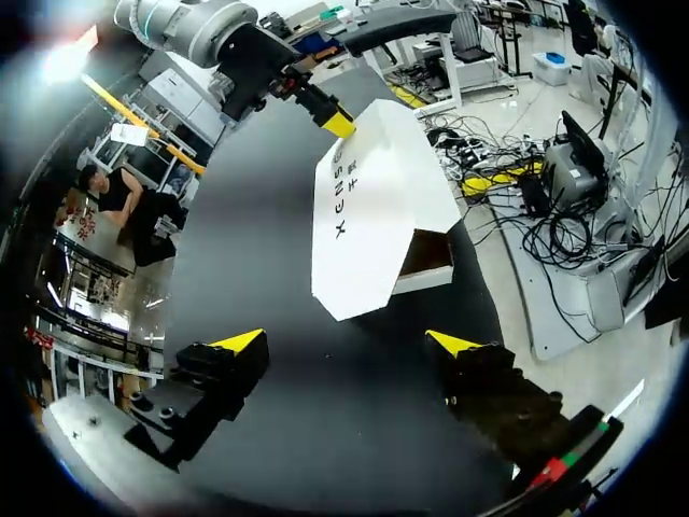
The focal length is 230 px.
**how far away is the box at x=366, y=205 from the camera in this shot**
18.5 cm.

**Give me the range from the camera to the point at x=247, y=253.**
37.0 cm.

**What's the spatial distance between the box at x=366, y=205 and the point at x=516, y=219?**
93.5 cm.

